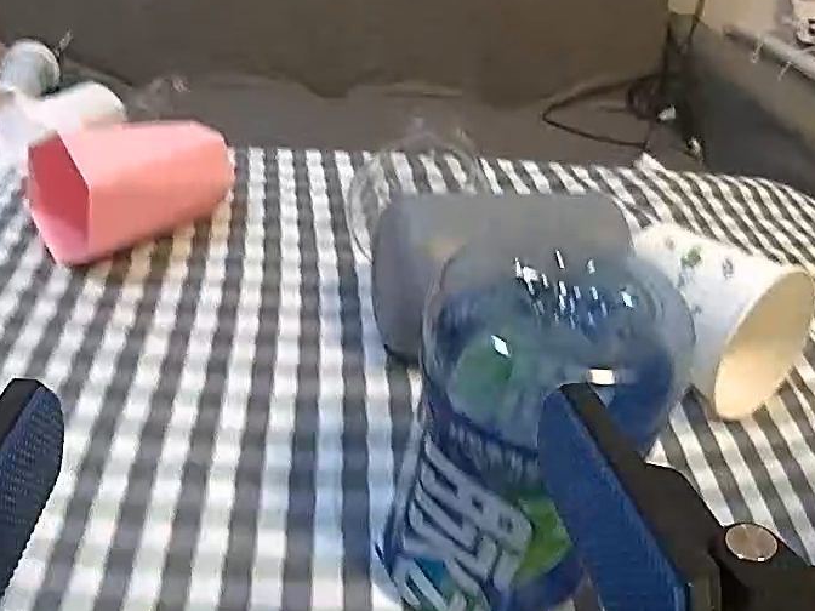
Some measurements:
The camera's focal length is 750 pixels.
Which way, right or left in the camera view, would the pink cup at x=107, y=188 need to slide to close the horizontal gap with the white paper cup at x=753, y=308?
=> right
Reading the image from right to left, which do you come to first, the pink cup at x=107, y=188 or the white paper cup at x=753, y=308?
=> the white paper cup
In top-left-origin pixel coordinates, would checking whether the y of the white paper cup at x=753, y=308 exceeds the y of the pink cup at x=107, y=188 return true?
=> yes
